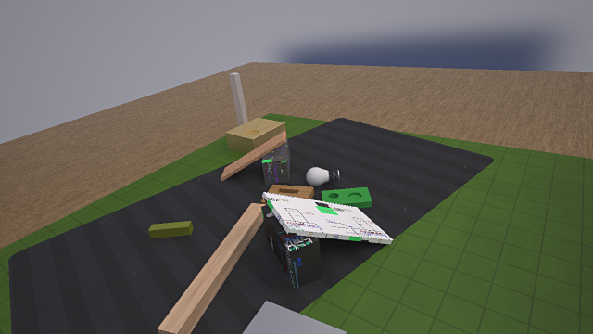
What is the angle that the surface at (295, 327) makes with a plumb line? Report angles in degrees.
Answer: 90
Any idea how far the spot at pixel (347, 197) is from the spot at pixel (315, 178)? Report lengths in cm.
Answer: 6
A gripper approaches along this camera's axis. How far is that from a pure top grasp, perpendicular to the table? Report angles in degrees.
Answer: 63
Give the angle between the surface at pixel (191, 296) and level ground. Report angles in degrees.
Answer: 0
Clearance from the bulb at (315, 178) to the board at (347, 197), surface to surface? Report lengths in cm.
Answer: 2
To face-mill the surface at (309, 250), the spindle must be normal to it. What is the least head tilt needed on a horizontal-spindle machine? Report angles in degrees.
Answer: 1
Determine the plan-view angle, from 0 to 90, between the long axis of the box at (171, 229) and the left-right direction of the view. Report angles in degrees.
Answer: 0
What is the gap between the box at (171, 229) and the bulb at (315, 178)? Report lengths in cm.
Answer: 18
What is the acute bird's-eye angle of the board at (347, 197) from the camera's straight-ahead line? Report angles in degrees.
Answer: 86
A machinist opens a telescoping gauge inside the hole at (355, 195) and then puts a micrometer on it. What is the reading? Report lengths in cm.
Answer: 2
